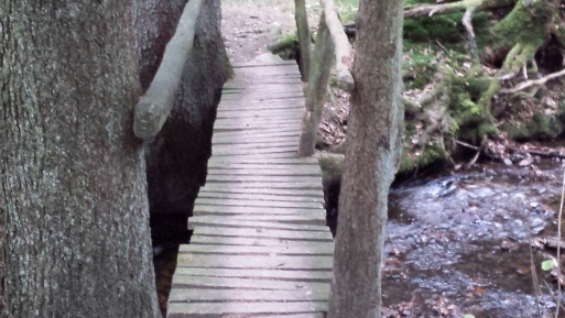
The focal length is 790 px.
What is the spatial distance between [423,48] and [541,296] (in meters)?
5.17

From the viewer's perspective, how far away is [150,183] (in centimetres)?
841

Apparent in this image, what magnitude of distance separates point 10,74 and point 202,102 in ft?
14.9

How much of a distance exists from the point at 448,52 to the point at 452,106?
117 cm

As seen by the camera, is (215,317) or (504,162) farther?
(504,162)

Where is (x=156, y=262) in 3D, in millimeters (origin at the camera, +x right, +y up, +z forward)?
(-1250, -1028, 8044)

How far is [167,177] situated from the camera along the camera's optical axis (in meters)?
8.41

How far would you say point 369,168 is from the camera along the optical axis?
14.5 ft

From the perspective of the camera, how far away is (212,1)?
26.8ft

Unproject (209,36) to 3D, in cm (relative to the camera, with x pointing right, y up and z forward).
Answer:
(-76, 128, 829)

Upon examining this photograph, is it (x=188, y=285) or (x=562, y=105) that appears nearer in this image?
(x=188, y=285)

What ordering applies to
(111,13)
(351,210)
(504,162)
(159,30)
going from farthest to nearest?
(504,162)
(159,30)
(351,210)
(111,13)

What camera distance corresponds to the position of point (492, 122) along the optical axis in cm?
1029

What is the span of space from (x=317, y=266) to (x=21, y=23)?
2693 millimetres

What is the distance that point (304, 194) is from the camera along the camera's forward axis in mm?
6390

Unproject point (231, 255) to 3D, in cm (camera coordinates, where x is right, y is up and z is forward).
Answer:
(-35, -68, 566)

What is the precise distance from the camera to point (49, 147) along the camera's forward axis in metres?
3.87

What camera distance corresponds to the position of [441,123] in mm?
9811

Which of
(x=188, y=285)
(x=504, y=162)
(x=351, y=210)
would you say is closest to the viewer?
(x=351, y=210)

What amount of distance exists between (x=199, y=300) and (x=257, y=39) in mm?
6077

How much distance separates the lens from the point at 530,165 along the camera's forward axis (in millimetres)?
9814

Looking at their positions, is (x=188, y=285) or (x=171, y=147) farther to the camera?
(x=171, y=147)

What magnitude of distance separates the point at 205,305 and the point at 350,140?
157 centimetres
